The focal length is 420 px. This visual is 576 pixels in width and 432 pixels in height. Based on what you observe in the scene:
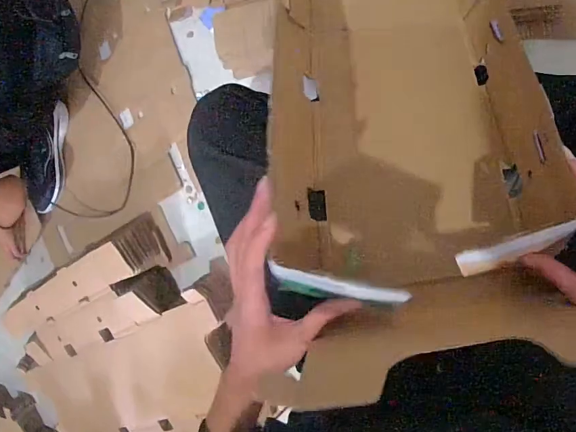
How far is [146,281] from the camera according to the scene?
0.815 metres

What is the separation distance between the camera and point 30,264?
3.330 ft

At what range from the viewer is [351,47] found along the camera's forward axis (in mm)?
578

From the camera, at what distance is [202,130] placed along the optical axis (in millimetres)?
554

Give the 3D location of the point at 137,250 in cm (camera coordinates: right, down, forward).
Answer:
(-30.6, 6.6, 79.6)

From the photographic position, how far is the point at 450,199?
1.538 feet

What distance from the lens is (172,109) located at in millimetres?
812

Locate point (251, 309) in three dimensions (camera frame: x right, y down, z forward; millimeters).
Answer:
(-32, 77, 342)

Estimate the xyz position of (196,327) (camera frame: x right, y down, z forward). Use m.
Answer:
(-0.184, 0.211, 0.777)

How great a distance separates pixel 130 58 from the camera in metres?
0.807

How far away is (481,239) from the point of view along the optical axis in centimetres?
44.0

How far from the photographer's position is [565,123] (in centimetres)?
41.8
